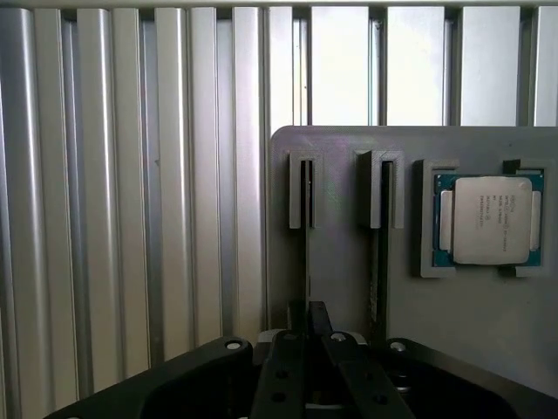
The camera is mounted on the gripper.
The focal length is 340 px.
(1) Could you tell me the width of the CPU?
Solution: 5.2 cm.
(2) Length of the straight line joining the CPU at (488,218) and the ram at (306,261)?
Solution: 9.0 cm.
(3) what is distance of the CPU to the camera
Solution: 16.3 cm.
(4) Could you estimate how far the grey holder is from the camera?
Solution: 18.1 cm.
